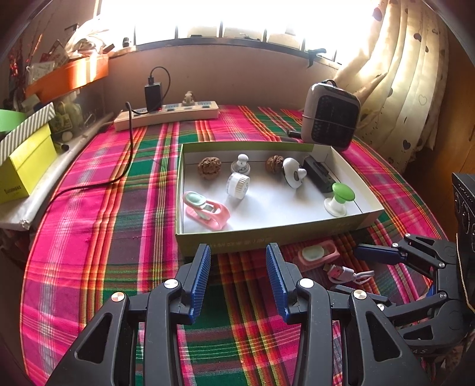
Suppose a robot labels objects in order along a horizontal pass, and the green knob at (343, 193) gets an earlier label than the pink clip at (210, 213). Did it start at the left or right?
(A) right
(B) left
(A) right
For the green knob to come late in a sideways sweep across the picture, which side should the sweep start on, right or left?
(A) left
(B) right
(A) left
